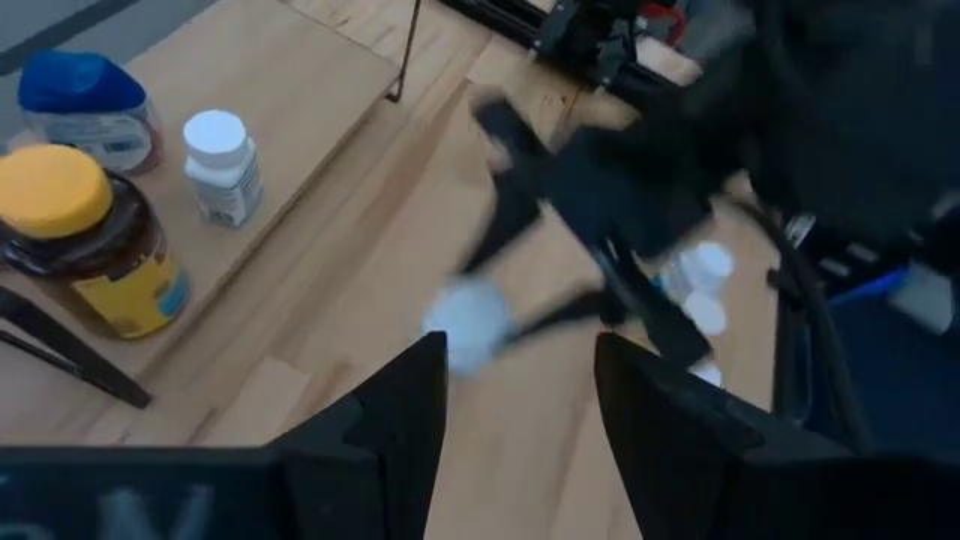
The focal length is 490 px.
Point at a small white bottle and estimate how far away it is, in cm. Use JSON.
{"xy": [221, 167], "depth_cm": 34.0}
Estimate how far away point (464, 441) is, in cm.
41.2
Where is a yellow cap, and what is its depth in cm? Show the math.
Location: (54, 186)
Opposite edges: (56, 146), (56, 237)
Apparent size = 237 − 146 = 91 px
Actual size ≈ 4.7 cm
Depth = focal length × actual size ÷ apparent size = 490 × 4.7 ÷ 91 = 25.3 cm
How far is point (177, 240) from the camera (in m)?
0.38
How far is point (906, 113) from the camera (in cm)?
15.4
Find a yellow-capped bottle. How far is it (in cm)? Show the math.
Location: (84, 245)
Opposite edges: (45, 291), (130, 183)
Apparent size = √((130 − 45)² + (291 − 183)²) = 137 px
Actual size ≈ 7.2 cm
Depth = focal length × actual size ÷ apparent size = 490 × 7.2 ÷ 137 = 25.8 cm
